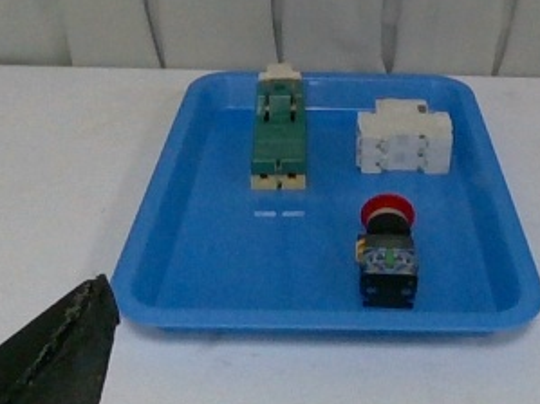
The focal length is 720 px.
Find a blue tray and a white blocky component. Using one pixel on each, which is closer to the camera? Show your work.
Blue tray: at (221, 255), depth ≈ 50.2 cm
White blocky component: at (401, 134), depth ≈ 57.6 cm
Compare the depths: 50.2 < 57.6
Answer: blue tray
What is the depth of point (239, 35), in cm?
72.1
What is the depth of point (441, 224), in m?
0.537
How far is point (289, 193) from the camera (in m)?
0.565
